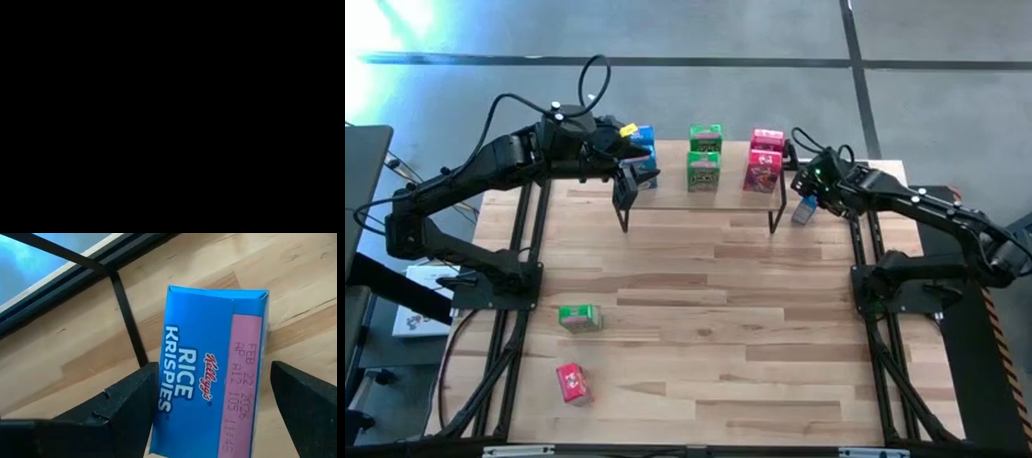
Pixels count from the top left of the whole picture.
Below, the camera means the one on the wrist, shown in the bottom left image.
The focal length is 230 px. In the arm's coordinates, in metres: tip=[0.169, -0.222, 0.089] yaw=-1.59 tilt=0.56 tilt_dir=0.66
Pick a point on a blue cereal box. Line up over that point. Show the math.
Blue cereal box: pixel (209, 370)
Spot straight below the gripper: (218, 369)
Error right in the picture ≈ 0.004 m
Error up in the picture ≈ 0.002 m
Picture right, in the arm's axes = (cos(yaw), sin(yaw)) = (cos(-1.59), sin(-1.59)) = (-0.019, -1.000)
Picture up, in the arm's axes = (-sin(yaw), cos(yaw)) = (1.000, -0.019)
Move = error right · picture right + error up · picture up = 0.004 · (-0.019, -1.000) + 0.002 · (1.000, -0.019) = (0.002, -0.004) m
Target = tip + move = (0.169, -0.222) + (0.002, -0.004) = (0.171, -0.226) m
Distance to move = √(0.002² + (-0.004)²) = 0.004 m
Lined up before the move (within 0.02 m)? 0.004 < 0.02, so yes
